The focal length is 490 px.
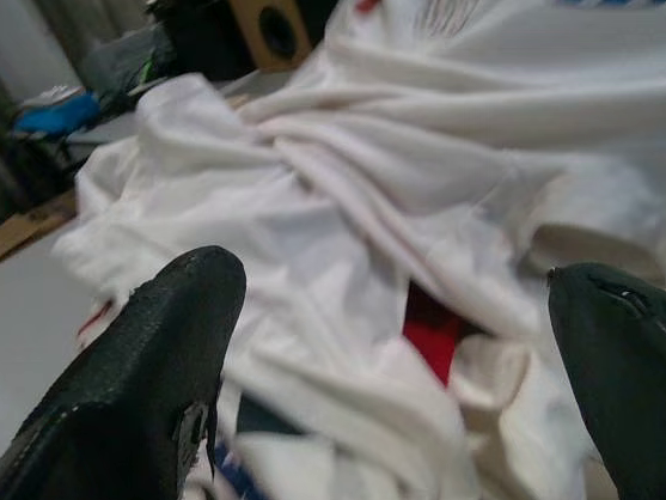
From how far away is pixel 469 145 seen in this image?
228mm

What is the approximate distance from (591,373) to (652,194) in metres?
0.133

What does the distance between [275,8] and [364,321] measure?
34.17 inches

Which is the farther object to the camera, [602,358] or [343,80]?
[343,80]

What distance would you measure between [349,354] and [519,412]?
7.2cm

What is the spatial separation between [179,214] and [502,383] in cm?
19.1

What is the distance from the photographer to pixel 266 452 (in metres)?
0.199

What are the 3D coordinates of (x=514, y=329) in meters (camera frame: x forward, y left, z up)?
(0.207, -0.079, -0.034)

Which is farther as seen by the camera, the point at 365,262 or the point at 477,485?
the point at 365,262

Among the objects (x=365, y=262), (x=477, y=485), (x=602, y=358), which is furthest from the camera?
(x=365, y=262)

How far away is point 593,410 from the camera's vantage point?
0.274 feet

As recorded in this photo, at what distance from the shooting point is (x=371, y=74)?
11.66 inches

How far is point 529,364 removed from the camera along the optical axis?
0.199 m

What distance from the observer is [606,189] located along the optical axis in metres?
0.188

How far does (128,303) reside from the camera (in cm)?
7.4

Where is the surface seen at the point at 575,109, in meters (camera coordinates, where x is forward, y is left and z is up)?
(0.188, -0.097, 0.056)

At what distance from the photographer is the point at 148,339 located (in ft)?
0.217

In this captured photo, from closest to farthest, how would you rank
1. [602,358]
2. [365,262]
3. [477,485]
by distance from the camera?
[602,358]
[477,485]
[365,262]

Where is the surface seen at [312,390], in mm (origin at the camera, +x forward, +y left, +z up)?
(205, 8, -59)

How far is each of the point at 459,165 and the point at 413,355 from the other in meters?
0.093

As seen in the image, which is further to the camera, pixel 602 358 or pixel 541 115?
pixel 541 115

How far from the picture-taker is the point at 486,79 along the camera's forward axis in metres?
0.228

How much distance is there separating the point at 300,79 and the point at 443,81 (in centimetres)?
13.5
